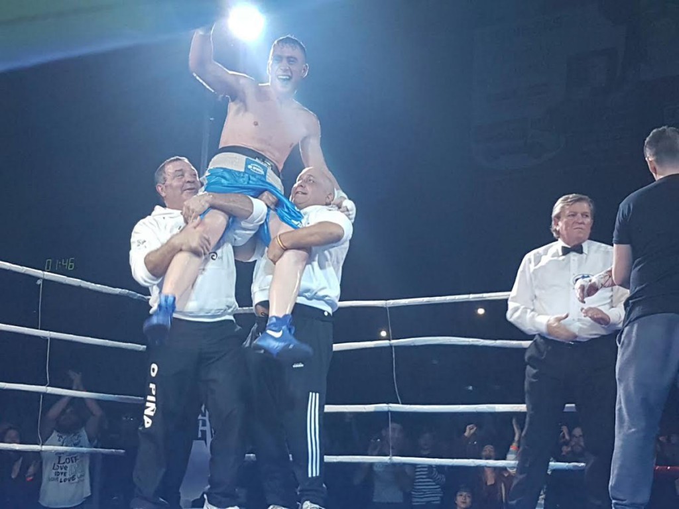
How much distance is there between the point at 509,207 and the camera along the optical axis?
448 cm

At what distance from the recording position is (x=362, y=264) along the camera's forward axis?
514cm

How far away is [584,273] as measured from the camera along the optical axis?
89.8 inches

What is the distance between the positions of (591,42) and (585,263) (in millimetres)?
2108

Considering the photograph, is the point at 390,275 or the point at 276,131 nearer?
the point at 276,131

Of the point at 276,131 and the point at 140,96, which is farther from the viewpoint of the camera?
the point at 140,96

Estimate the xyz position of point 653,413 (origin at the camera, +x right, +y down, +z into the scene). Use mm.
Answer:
(788, 400, 1755)

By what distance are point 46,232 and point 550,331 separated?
475 cm

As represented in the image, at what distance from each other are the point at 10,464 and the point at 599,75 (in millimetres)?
3803

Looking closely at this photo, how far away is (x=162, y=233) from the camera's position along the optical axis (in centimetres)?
238

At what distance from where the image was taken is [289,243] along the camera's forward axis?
88.0 inches

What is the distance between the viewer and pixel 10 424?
3.96 m

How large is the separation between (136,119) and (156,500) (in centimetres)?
394

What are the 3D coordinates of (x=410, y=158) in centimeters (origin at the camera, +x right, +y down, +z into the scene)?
(48, -65, 476)

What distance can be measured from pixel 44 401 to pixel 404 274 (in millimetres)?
2635

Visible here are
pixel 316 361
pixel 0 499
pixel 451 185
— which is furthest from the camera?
pixel 451 185

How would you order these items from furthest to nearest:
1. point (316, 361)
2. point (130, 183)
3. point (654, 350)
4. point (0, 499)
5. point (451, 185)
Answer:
point (130, 183), point (451, 185), point (0, 499), point (316, 361), point (654, 350)

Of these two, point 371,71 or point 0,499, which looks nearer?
point 0,499

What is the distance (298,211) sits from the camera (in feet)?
7.87

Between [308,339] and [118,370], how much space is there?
3.81 m

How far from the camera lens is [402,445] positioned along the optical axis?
148 inches

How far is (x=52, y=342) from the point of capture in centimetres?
545

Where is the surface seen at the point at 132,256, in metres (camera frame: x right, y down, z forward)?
(-0.69, 0.01, 2.32)
